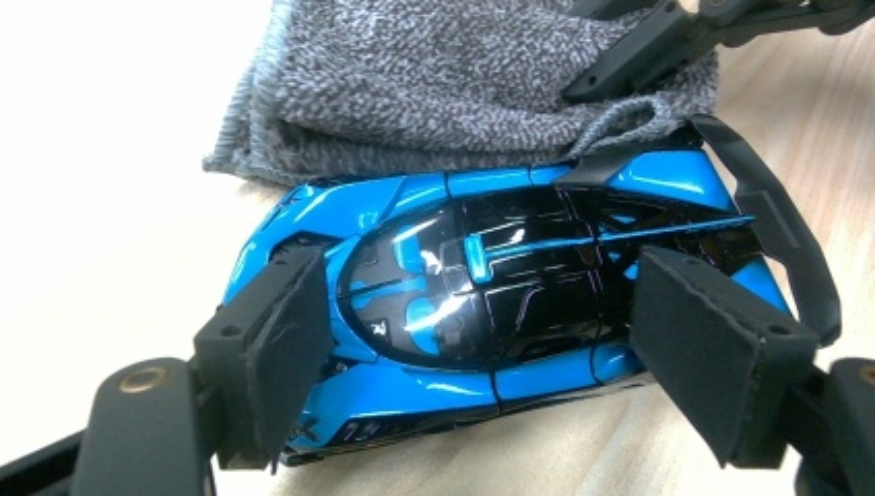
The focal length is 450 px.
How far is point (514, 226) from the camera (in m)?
0.106
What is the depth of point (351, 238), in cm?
11.3
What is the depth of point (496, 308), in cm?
10.0
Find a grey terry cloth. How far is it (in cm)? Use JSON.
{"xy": [391, 87], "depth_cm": 12.0}
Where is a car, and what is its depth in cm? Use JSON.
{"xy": [481, 257], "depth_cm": 10.1}
